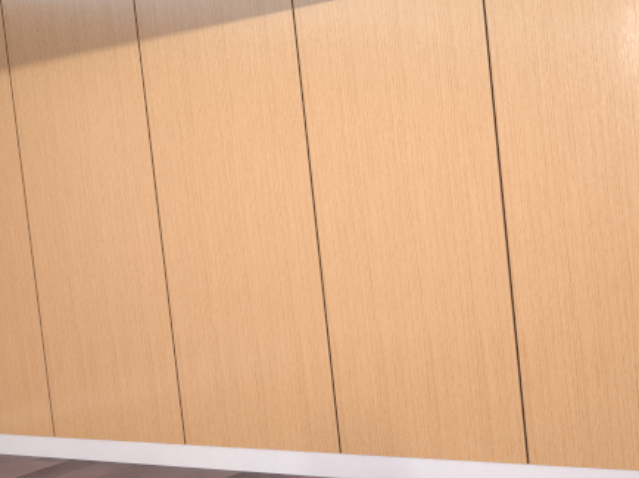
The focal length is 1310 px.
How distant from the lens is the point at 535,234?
5.82 m

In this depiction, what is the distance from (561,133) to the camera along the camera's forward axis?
18.6ft

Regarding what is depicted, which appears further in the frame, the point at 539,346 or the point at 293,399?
the point at 293,399

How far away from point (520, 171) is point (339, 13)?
4.06 feet

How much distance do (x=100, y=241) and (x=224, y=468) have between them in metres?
1.49

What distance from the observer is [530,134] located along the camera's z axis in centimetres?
578

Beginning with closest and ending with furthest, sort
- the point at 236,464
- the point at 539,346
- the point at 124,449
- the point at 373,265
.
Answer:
the point at 539,346
the point at 373,265
the point at 236,464
the point at 124,449

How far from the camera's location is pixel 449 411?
20.4 feet

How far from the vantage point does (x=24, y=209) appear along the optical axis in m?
7.91

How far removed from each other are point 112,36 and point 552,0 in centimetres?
272

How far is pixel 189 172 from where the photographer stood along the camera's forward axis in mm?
7059

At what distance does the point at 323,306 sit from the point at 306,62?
4.02 feet

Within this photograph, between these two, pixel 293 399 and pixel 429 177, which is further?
pixel 293 399

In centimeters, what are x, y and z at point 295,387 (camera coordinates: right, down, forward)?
(-12, 77, 677)

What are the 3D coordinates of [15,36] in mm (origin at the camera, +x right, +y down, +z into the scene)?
(-1782, -1193, 7780)

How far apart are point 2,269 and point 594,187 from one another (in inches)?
158

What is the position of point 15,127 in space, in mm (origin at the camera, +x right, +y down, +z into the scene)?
(-1804, -665, 7871)

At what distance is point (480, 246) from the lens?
236 inches

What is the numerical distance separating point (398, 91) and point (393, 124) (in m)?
0.16

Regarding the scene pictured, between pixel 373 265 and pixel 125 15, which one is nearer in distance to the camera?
pixel 373 265

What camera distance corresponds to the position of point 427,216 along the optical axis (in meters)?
6.16

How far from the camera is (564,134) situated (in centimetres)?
568

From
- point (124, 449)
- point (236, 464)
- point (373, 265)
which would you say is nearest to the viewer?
point (373, 265)
